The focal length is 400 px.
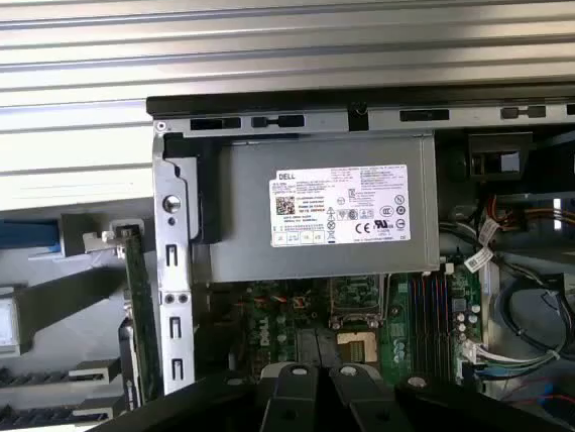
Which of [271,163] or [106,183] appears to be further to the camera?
[106,183]

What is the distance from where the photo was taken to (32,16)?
1.229 ft

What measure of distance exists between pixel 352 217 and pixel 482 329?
242 mm

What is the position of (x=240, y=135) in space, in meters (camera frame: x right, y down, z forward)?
(-0.025, -0.043, 0.212)

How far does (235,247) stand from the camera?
222 mm

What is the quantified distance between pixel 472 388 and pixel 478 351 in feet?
0.14

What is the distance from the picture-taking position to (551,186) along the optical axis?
264 mm

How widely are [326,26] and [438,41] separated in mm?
107

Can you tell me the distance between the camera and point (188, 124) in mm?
211

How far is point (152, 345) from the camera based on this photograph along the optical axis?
336mm

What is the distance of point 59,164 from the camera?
376 mm

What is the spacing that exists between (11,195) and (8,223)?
11.5 cm

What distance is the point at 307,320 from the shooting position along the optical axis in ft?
1.19

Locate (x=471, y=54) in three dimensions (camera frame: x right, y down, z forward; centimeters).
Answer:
(17.4, -15.3, 37.4)

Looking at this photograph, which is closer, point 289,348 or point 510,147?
point 510,147

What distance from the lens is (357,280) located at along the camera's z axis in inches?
14.38

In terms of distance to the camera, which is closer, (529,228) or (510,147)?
(510,147)

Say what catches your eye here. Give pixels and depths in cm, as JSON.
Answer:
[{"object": "green card", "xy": [137, 306], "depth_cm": 30.7}]
